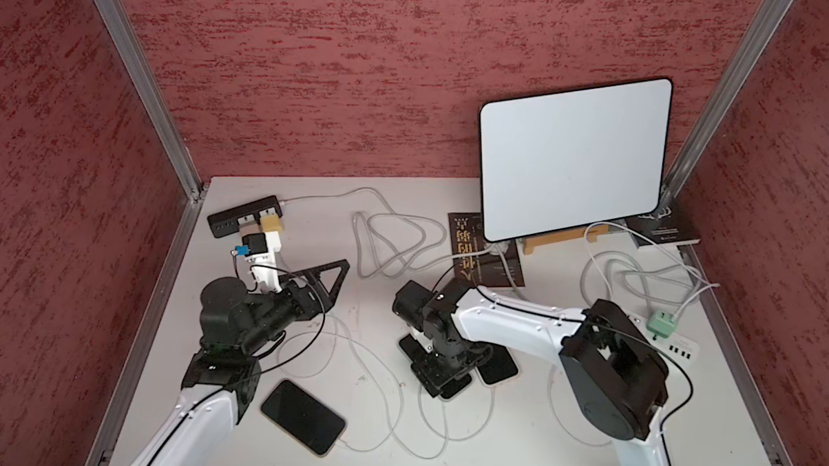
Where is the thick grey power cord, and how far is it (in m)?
(361, 261), 1.094 m
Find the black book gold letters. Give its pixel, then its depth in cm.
(497, 266), 106.9 cm
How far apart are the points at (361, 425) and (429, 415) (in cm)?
12.2
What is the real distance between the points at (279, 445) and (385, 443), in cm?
18.1
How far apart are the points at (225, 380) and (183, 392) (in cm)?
4.7
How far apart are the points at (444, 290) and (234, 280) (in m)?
0.29
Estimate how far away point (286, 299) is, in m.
0.72
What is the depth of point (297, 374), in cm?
92.2
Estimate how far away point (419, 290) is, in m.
0.79
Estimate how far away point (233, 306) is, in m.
0.61
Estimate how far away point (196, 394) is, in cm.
57.9
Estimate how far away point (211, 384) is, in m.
0.61
